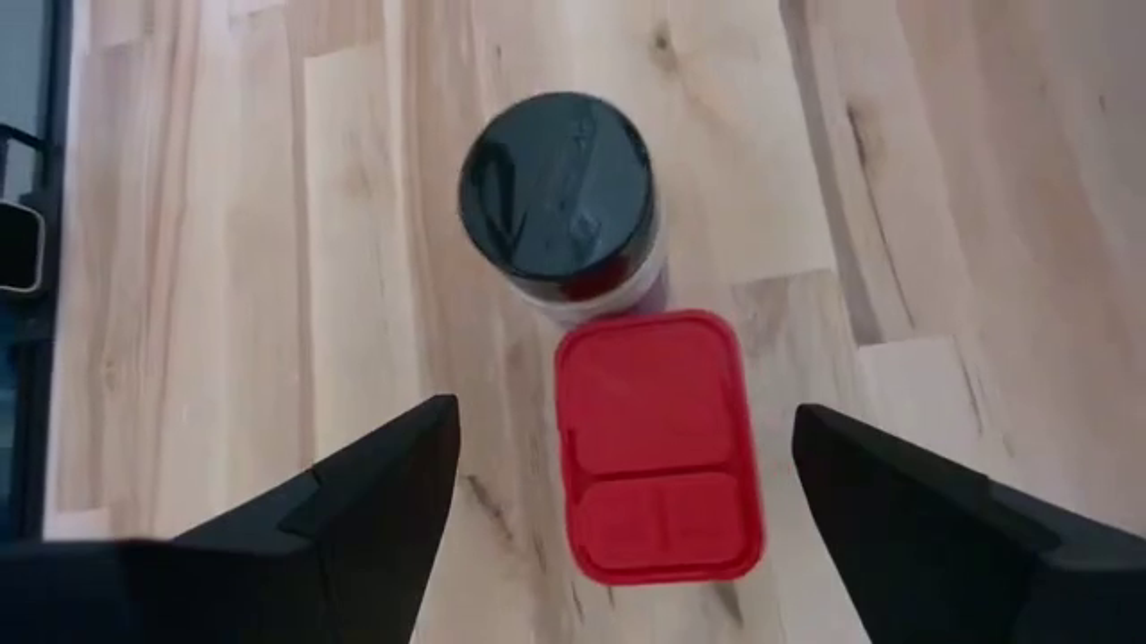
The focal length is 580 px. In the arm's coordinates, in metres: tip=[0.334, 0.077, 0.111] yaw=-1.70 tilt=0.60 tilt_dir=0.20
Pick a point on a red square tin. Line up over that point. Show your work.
Red square tin: at (654, 469)
Spot straight below the gripper: (648, 432)
Gap right in the image ≈ 0.001 m
Gap up in the image ≈ -0.009 m
Image right, in the arm's axes = (cos(yaw), sin(yaw)) = (cos(-1.70), sin(-1.70)) = (-0.129, -0.992)
Image up, in the arm's axes = (-sin(yaw), cos(yaw)) = (0.992, -0.129)
Move = gap right * image right + gap up * image up = 0.001 * (-0.129, -0.992) + (-0.009) * (0.992, -0.129) = (-0.009, 0.000) m
Goal = tip + move = (0.334, 0.077) + (-0.009, 0.000) = (0.325, 0.077) m
Length of the move = sqrt((-0.009)^2 + 0.000^2) = 0.009 m
Lined up to begin with (within 0.02 m)? 0.009 < 0.02, so yes
